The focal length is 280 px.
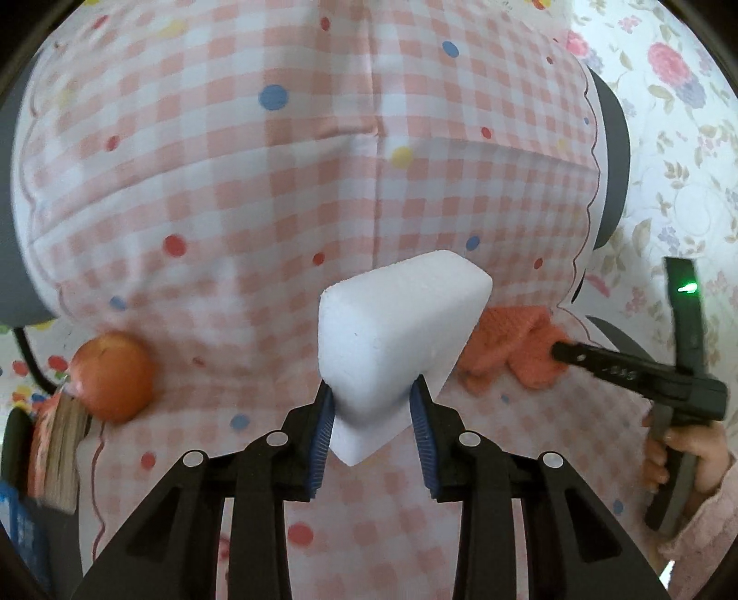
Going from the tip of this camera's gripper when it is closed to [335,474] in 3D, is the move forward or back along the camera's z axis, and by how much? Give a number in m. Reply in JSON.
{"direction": "forward", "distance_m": 0.027}

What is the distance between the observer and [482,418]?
0.20 m

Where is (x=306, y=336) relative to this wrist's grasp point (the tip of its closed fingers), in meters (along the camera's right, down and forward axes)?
(-0.052, -0.017, 0.096)

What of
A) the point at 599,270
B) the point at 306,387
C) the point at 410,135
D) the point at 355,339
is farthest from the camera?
the point at 599,270

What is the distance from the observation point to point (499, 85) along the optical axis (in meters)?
0.15

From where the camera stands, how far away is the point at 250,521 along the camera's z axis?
0.04 m

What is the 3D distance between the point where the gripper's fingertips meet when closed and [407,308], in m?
0.06

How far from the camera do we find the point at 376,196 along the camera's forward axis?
0.569ft

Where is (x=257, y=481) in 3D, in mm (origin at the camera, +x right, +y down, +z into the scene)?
(-27, 40, 55)

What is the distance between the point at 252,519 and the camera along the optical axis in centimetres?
4.4

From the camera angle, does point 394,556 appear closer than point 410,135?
Yes

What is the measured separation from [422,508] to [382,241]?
0.18 meters

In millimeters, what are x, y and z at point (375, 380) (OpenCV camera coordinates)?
(1, 20, 86)

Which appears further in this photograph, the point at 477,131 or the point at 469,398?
the point at 469,398

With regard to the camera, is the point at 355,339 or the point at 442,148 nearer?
the point at 355,339

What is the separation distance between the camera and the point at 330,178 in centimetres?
15.4

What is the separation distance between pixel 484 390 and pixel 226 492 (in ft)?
0.68

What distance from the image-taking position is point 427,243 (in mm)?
209

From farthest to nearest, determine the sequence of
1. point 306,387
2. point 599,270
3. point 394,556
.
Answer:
point 599,270 → point 306,387 → point 394,556

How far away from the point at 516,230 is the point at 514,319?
0.278ft

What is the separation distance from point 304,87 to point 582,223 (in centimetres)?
32.0

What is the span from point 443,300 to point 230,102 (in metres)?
0.14

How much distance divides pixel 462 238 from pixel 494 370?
0.12 metres

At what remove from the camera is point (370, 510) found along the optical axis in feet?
0.46

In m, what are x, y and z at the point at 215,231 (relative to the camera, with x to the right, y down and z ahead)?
(-0.087, -0.047, 0.137)

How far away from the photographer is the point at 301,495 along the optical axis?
0.06m

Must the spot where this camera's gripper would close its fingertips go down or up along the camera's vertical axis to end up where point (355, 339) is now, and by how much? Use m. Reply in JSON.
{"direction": "up", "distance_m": 0.028}
